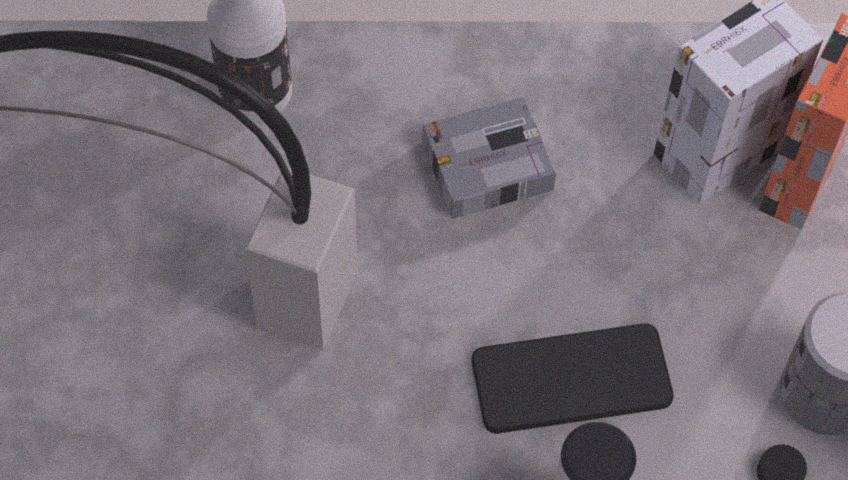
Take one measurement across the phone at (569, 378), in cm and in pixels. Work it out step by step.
Actual span ≈ 15.1 cm
Endpoints: (477, 392), (665, 364)
Span in pixels = sqrt((665 - 477)^2 + (392 - 364)^2) = 190 px
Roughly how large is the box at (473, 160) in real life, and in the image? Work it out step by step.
Actual span ≈ 9.4 cm
Endpoints: (434, 172), (542, 141)
Span in pixels = sqrt((542 - 434)^2 + (172 - 141)^2) = 112 px
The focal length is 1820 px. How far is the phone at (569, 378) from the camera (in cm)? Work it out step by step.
Distance from the camera = focal length * actual span / span in pixels = 1820 * 15.1 / 190 = 144.6 cm
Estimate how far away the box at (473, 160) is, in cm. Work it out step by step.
Distance from the camera = focal length * actual span / span in pixels = 1820 * 9.4 / 112 = 152.8 cm
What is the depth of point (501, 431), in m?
1.414
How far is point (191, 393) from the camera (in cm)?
143.2
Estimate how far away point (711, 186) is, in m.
1.504
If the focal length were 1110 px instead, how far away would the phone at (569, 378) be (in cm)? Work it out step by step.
Distance from the camera = focal length * actual span / span in pixels = 1110 * 15.1 / 190 = 88.2 cm
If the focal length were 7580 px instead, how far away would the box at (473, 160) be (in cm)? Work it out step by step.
Distance from the camera = focal length * actual span / span in pixels = 7580 * 9.4 / 112 = 636.2 cm
